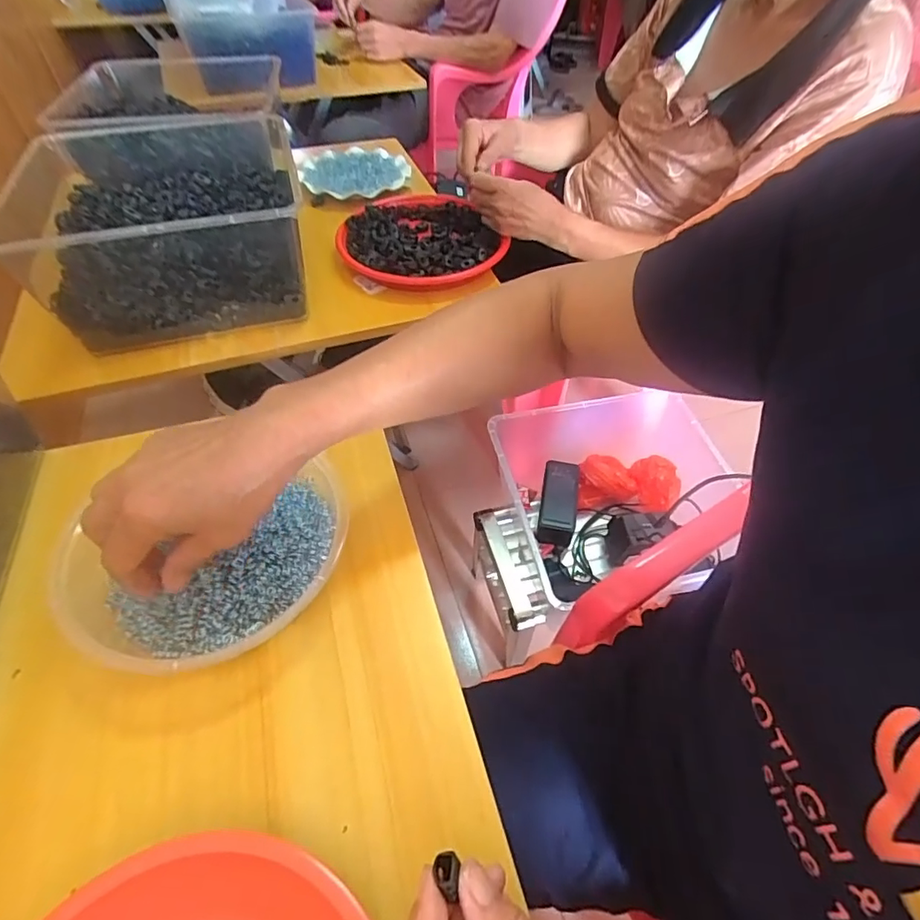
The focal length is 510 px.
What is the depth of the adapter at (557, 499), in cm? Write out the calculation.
Endpoints: (565, 462), (553, 547)
Actual span ≈ 12.9 cm
Apparent span = √((565 - 553)² + (547 - 462)²) = 86 px
Depth = focal length · actual span / apparent span = 510 · 12.9 / 86 = 76.5 cm
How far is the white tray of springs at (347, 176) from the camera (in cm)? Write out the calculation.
Endpoints: (298, 176), (412, 169)
Actual span ≈ 20.1 cm
Apparent span = √((412 - 298)² + (176 - 169)²) = 114 px
Depth = focal length · actual span / apparent span = 510 · 20.1 / 114 = 89.9 cm
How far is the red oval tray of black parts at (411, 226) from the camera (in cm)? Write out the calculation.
Endpoints: (335, 242), (509, 242)
Actual span ≈ 25.1 cm
Apparent span = 509 - 335 = 174 px
Depth = focal length · actual span / apparent span = 510 · 25.1 / 174 = 73.6 cm
